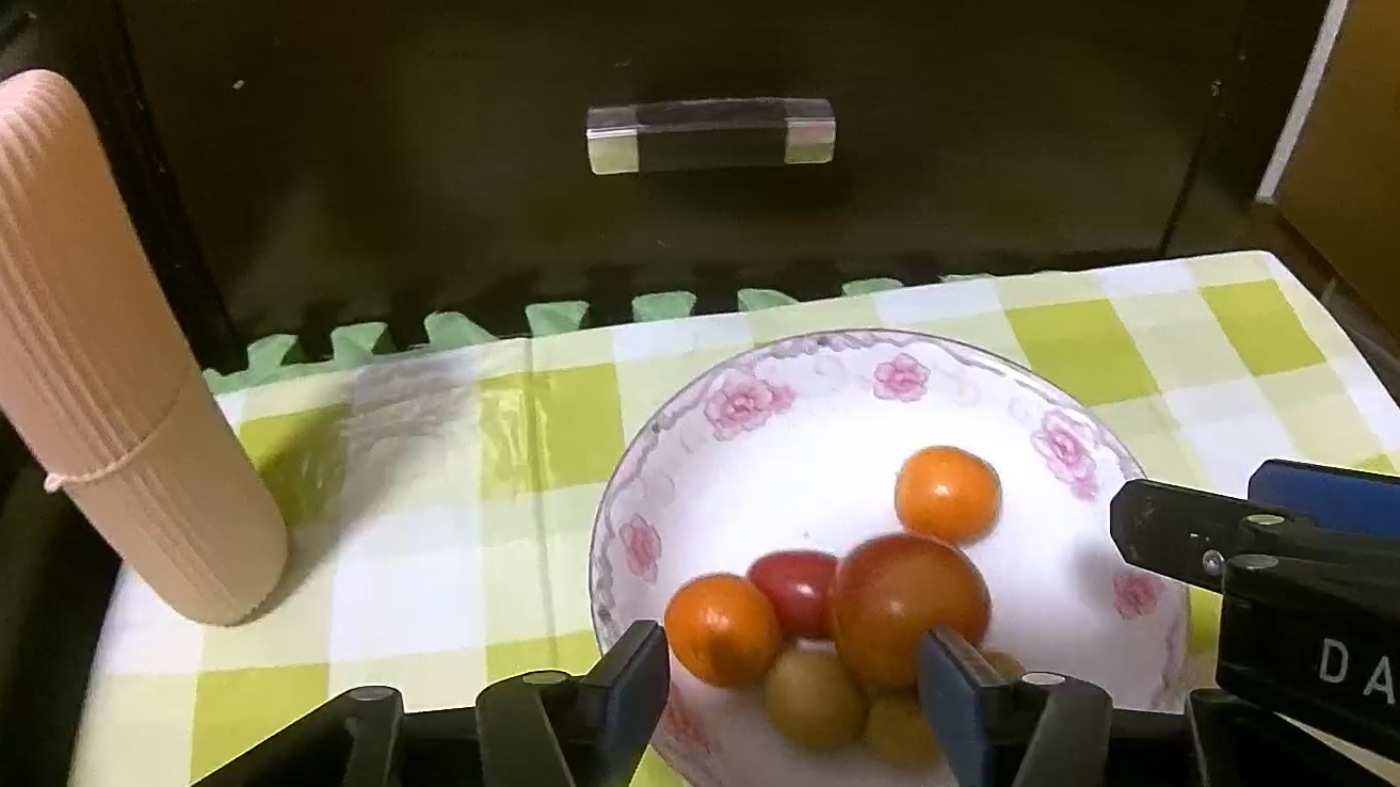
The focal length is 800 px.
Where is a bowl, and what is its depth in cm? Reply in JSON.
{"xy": [786, 447], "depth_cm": 27.3}
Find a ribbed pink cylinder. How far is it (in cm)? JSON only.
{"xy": [140, 408], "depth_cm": 15.2}
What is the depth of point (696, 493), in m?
0.255
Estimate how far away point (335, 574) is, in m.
0.240
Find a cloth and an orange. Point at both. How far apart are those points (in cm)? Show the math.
Cloth: pixel (436, 485), depth ≈ 26.6 cm
Orange: pixel (721, 625), depth ≈ 20.7 cm
Difference across the image ≈ 11.4 cm
Depth difference = 26.6 - 20.7 = 5.9 cm
Distance = sqrt(difference across the image^2 + depth difference^2) = sqrt(11.4^2 + 5.9^2) = 12.8 cm
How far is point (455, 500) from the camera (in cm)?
26.3
